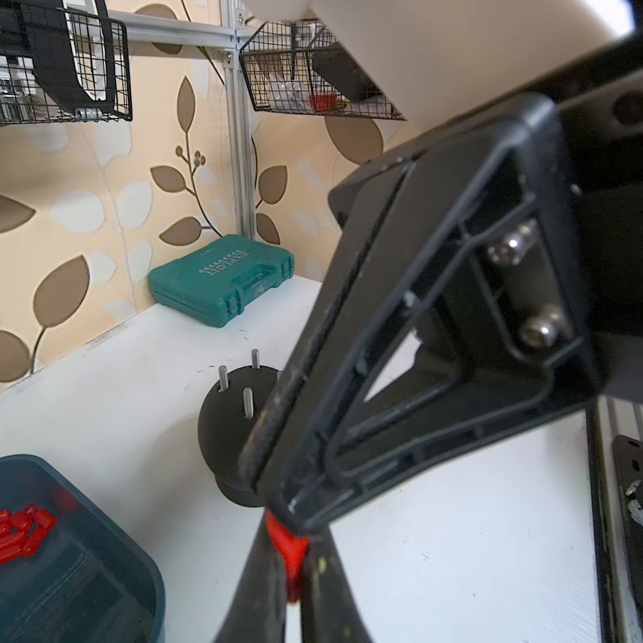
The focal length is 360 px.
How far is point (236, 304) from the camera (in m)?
0.64
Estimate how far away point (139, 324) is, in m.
0.64
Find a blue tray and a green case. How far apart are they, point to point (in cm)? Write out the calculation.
Blue tray: pixel (83, 592), depth ≈ 30.8 cm
Green case: pixel (208, 284), depth ≈ 64.5 cm
Difference in the image plane ≈ 28.1 cm
Depth difference = 64.5 − 30.8 = 33.7 cm
Distance = √(difference in the image plane² + depth difference²) = √(28.1² + 33.7²) = 43.9 cm
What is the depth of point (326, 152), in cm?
72.3
